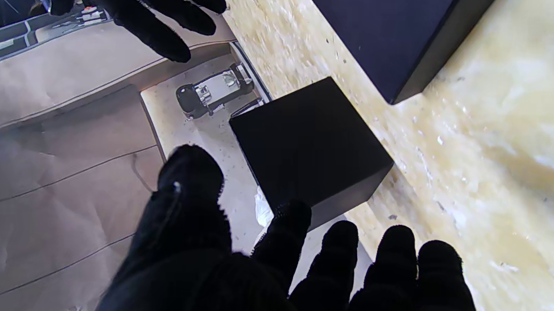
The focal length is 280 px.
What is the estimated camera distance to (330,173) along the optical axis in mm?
311

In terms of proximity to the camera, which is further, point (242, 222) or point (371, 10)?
point (242, 222)

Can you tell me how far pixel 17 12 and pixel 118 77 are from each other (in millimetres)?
4522

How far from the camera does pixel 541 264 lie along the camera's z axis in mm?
182

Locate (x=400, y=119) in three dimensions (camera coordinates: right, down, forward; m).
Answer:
(0.119, -0.035, 0.266)

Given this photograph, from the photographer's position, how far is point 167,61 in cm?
86.9

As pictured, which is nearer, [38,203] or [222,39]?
[38,203]

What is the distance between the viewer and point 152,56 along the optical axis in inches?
34.33

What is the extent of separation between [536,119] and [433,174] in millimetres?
115

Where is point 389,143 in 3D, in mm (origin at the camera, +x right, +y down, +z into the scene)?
(124, -13, 304)

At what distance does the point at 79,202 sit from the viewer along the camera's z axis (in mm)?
683

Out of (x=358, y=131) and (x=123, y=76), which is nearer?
(x=358, y=131)

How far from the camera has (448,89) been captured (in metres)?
0.196

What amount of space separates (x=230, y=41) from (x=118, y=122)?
42.7 centimetres

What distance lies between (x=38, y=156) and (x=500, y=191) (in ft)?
3.158

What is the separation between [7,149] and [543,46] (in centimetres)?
105.7

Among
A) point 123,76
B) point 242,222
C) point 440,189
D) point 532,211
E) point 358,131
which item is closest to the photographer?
point 532,211

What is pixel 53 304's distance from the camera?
558mm

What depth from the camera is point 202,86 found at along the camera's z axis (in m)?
0.862

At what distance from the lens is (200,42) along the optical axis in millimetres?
935

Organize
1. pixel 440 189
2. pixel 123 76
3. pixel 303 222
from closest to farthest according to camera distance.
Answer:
pixel 303 222 < pixel 440 189 < pixel 123 76

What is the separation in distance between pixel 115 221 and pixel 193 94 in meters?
0.400

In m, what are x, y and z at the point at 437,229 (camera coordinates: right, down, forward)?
(0.170, 0.078, 0.288)
